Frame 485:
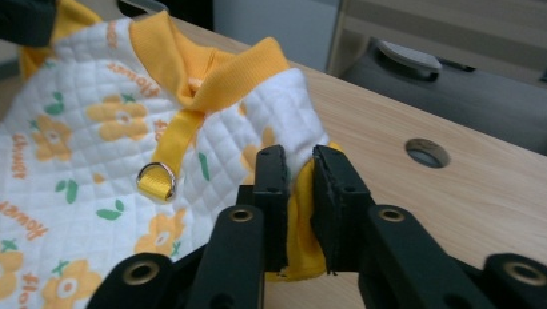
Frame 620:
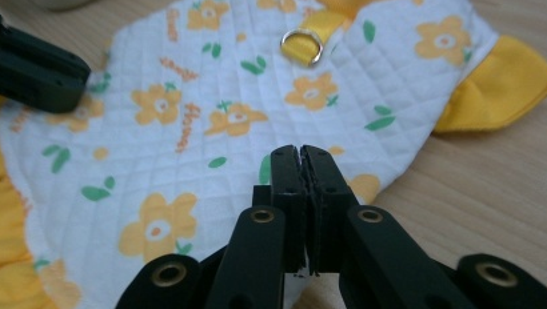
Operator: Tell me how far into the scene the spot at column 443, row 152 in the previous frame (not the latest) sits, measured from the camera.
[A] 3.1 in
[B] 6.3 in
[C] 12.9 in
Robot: [C]
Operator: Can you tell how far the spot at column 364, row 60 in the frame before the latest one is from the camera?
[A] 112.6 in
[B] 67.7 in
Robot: [B]
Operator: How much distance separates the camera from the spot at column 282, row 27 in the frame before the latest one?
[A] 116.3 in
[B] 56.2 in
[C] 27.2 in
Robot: [B]
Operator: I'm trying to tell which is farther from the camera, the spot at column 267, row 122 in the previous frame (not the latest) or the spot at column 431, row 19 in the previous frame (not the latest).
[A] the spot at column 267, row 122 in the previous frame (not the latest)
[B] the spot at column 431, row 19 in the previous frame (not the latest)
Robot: [B]
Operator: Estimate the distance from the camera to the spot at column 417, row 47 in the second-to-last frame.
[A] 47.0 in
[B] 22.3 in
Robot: [A]
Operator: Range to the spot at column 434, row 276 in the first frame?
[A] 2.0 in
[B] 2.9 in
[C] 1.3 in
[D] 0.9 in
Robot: [A]
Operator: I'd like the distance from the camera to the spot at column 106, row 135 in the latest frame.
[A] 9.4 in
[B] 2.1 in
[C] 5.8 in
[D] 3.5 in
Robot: [C]
